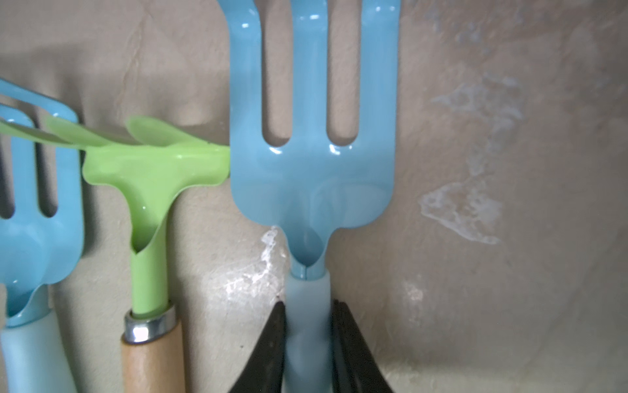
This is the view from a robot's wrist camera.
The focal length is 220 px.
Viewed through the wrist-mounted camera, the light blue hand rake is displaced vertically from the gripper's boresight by 5.4 cm up.
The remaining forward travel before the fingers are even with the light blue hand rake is 1.9 cm.
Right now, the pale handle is 1.5 cm from the gripper tips.
